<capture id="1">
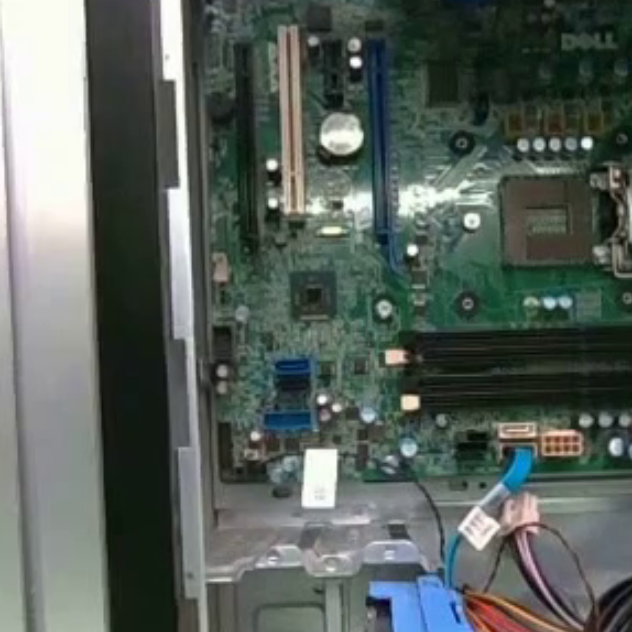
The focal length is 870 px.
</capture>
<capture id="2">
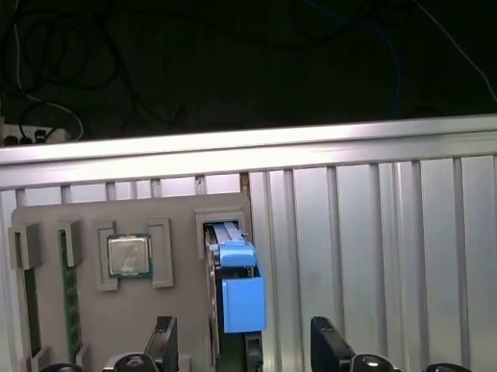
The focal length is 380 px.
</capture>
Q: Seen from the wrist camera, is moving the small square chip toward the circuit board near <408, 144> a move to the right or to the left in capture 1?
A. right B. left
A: B
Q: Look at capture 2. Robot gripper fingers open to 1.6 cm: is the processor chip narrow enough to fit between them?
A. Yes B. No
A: B
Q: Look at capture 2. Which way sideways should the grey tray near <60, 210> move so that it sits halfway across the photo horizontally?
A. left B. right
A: B
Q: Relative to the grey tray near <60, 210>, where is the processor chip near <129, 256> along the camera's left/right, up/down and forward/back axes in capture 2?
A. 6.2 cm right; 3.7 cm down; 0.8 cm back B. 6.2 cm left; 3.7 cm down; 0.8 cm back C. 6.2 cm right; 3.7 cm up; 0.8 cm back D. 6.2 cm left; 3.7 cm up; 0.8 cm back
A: A
